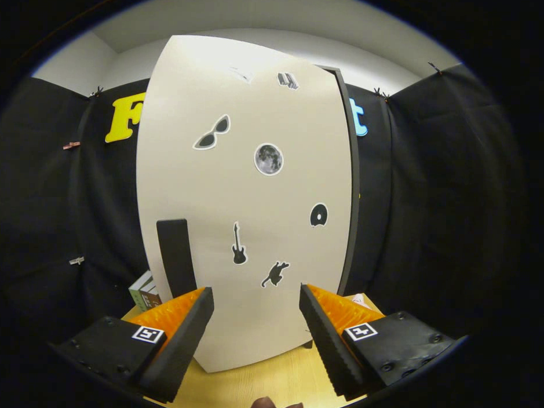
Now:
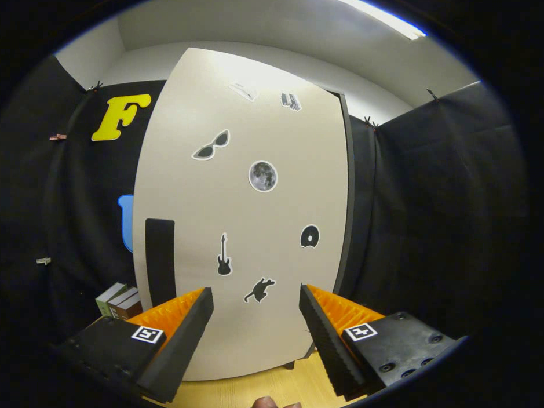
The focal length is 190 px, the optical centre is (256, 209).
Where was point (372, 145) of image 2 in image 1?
[386, 116]
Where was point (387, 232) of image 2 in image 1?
[409, 204]
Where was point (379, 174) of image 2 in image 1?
[396, 145]
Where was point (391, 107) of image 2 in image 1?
[400, 78]
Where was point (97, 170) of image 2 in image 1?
[114, 169]
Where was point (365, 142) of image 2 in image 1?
[378, 113]
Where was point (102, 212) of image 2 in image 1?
[128, 208]
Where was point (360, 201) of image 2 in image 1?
[380, 173]
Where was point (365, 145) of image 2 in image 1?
[378, 116]
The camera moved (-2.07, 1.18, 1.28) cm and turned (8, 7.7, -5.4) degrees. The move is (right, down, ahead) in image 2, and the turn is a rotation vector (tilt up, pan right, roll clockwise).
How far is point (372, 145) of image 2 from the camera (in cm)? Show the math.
Same point in image 1: (386, 116)
Lens distortion: too large to triangulate
Estimated depth ≈ 103.7 cm
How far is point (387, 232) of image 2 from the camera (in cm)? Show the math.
Same point in image 1: (409, 204)
Lens distortion: too large to triangulate
Estimated depth ≈ 91.6 cm
